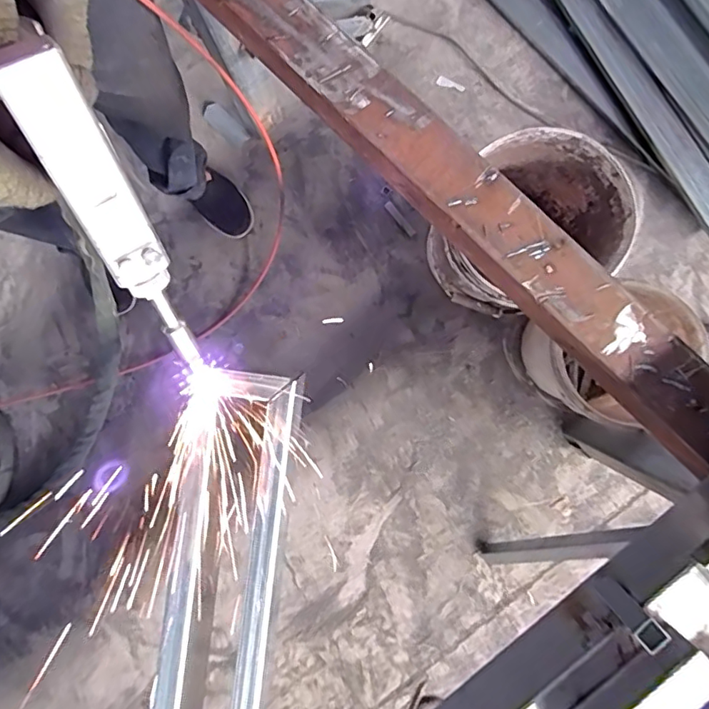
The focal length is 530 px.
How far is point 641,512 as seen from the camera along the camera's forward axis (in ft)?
4.110

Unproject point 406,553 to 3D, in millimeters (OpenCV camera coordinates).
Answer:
(105, 419, 1254)

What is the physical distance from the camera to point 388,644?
1.253m

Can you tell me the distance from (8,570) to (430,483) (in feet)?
3.262

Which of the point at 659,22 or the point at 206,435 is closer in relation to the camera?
the point at 206,435

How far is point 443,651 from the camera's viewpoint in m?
1.256

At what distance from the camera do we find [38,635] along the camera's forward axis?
125.7cm

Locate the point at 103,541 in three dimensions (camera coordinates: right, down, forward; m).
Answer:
(-0.586, 0.419, 1.255)

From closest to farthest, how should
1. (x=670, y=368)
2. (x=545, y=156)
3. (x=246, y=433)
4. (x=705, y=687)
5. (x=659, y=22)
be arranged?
(x=246, y=433), (x=705, y=687), (x=670, y=368), (x=545, y=156), (x=659, y=22)

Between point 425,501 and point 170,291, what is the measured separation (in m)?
0.760

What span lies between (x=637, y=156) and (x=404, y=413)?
31.61 inches

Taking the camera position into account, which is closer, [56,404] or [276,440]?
[276,440]

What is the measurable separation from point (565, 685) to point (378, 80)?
627mm

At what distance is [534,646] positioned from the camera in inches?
22.20

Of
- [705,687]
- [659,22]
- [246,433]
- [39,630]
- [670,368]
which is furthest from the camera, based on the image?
[39,630]

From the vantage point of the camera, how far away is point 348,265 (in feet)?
4.051

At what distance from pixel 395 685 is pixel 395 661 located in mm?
46

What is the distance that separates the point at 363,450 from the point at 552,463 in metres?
0.414

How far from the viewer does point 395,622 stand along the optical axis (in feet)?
4.109

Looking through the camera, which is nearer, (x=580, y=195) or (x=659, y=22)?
(x=580, y=195)

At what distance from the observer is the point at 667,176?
3.971 ft

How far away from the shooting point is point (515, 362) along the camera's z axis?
125.3 cm

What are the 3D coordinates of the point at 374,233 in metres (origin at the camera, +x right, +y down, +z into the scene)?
(0.044, -0.295, 1.227)
